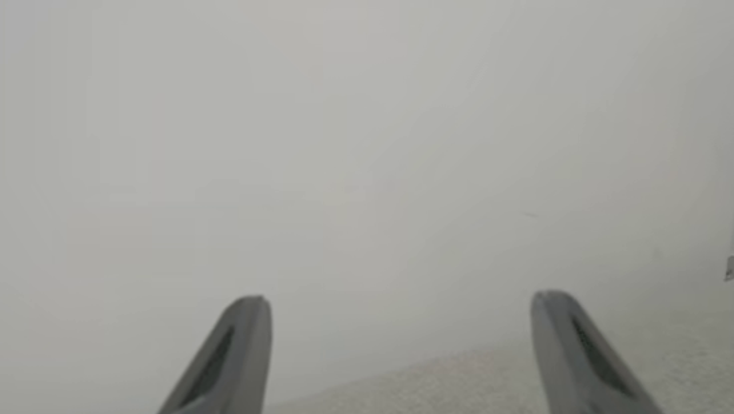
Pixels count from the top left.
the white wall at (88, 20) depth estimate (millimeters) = 366
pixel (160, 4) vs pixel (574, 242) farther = pixel (574, 242)
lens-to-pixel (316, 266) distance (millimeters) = 475
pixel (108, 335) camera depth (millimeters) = 432
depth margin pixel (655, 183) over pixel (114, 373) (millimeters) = 150
